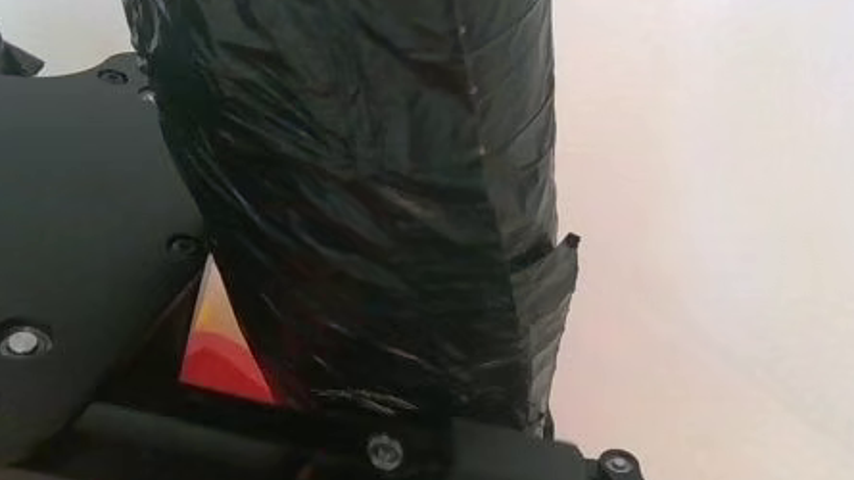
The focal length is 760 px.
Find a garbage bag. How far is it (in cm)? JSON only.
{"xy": [350, 127], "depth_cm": 7.6}
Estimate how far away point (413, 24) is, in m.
0.068
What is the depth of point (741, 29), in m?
0.209
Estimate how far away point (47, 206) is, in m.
0.105
